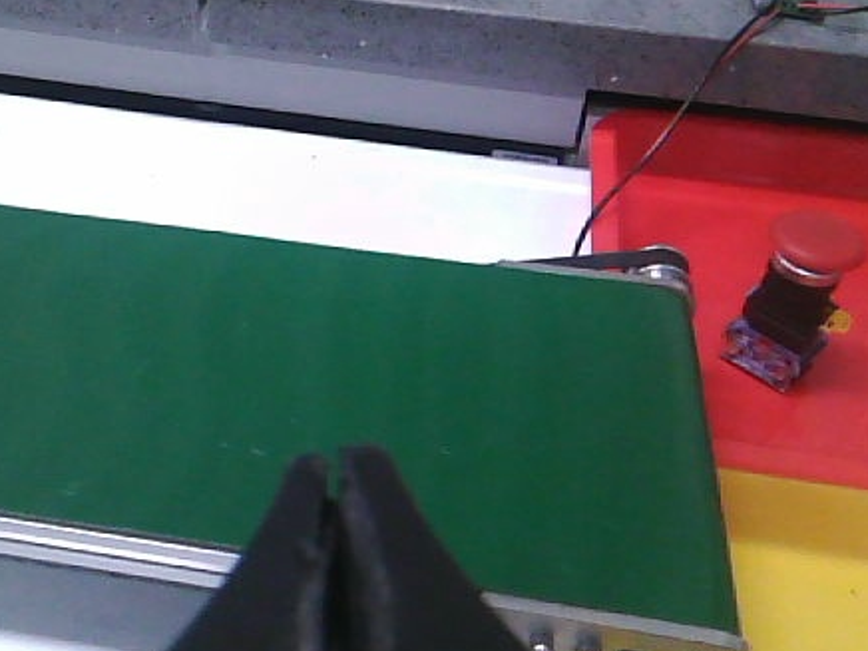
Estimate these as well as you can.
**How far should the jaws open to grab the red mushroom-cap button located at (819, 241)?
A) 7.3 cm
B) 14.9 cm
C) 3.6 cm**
C)

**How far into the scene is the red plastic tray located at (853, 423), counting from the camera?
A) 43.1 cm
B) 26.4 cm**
A)

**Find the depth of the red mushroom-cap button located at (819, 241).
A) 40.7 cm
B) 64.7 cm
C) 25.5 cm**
A)

